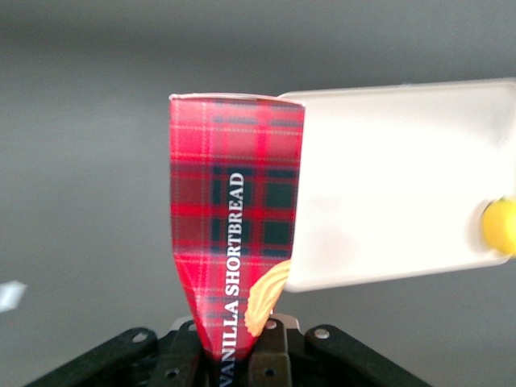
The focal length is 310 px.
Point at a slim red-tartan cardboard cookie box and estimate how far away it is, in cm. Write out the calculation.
Location: (235, 144)
Edges: (172, 238), (292, 242)
Size in the image = sqrt((292 - 172)^2 + (242 - 238)^2) = 120 px
Real size: about 3.7 cm
Depth = focal length * real size / size in the image = 310 * 3.7 / 120 = 9.6 cm
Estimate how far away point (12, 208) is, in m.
0.386
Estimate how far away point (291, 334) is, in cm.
11.6
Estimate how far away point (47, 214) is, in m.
0.392
